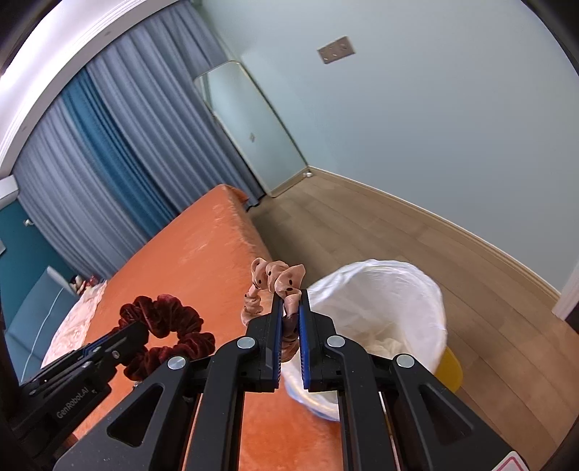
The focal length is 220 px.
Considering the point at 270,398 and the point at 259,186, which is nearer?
the point at 270,398

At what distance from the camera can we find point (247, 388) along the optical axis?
70mm

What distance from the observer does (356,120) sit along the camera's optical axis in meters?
1.042

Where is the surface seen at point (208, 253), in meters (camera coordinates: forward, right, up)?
(0.815, -0.314, -0.037)

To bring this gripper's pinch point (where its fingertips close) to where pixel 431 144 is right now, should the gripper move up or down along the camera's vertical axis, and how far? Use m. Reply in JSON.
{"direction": "up", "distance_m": 0.431}

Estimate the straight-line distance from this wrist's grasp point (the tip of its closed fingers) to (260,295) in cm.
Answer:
3.8

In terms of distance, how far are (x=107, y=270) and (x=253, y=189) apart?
1929 mm

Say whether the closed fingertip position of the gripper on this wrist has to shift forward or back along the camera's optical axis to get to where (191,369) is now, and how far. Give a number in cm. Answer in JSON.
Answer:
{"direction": "back", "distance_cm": 6.2}

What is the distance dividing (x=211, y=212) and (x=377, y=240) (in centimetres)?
90.2

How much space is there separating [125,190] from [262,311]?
89.18 inches

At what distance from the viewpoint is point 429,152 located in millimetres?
746

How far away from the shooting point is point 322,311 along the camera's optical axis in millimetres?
394

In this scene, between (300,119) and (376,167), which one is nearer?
(376,167)

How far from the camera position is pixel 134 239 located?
6.333ft

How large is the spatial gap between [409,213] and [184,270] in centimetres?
115.9

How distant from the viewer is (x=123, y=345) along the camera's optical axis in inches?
4.11

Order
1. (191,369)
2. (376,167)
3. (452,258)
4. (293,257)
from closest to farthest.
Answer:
(191,369) < (452,258) < (376,167) < (293,257)

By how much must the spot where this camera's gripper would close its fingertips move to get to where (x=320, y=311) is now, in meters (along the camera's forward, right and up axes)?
(0.261, 0.051, -0.086)

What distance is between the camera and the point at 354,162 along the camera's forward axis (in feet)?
4.511

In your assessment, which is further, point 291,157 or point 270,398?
point 291,157

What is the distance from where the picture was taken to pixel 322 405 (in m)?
0.234

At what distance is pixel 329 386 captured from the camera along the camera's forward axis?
0.225 feet

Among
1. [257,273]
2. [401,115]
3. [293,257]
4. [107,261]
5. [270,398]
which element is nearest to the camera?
[257,273]

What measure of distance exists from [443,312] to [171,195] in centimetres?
219.9

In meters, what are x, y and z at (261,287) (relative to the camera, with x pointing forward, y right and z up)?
(0.153, -0.020, -0.030)

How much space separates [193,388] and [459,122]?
2.897ft

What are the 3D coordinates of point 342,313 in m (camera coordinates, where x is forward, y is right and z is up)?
(0.423, 0.102, -0.139)
